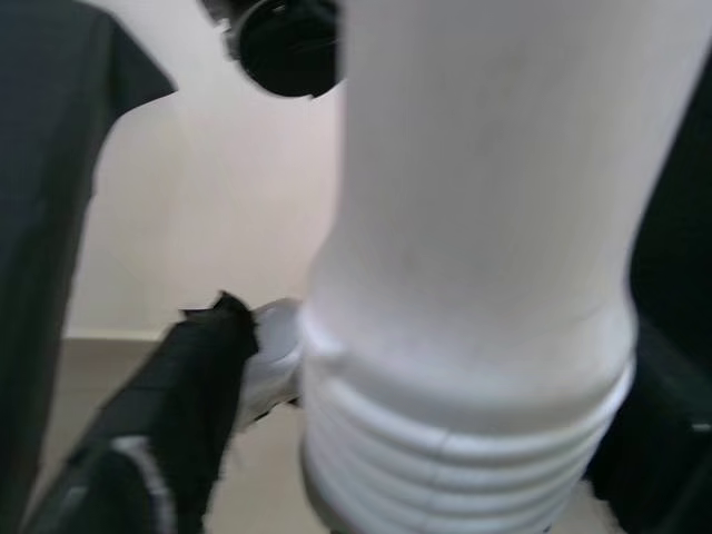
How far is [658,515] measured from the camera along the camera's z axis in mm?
64

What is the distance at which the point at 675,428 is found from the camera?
61 millimetres

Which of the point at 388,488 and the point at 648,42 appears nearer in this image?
the point at 648,42

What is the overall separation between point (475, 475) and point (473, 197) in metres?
0.036

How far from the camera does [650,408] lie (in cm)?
6.4

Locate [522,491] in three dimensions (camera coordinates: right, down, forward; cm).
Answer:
(2.2, 3.0, 6.0)

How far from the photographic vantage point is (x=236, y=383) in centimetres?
8.9

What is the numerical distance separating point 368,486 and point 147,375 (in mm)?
37

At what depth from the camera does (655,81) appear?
0.140 feet

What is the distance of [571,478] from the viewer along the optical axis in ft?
0.209

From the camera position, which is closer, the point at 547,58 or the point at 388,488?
the point at 547,58

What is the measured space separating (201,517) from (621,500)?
2.63 inches

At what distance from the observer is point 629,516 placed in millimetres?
68

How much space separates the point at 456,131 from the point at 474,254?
0.52 inches

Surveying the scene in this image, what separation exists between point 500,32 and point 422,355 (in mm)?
35

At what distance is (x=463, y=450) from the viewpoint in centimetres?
5.6

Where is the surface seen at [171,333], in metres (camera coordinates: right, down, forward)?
(-0.033, 0.011, 0.080)

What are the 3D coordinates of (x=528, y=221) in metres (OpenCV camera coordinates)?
(0.018, -0.005, 0.047)

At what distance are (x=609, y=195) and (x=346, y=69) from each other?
3.2 cm

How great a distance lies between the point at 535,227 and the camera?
0.156 ft
